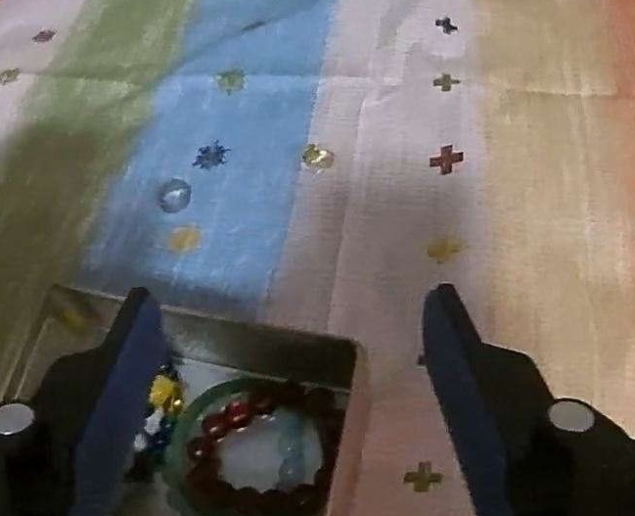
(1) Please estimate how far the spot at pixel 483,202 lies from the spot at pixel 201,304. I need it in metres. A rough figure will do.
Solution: 0.16
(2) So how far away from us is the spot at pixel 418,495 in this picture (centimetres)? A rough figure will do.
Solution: 25
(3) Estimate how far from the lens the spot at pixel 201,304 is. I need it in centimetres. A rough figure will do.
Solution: 31
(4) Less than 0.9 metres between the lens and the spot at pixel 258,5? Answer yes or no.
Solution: yes
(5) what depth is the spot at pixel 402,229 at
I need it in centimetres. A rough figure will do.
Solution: 31
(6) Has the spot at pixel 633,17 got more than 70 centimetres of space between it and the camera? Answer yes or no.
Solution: no
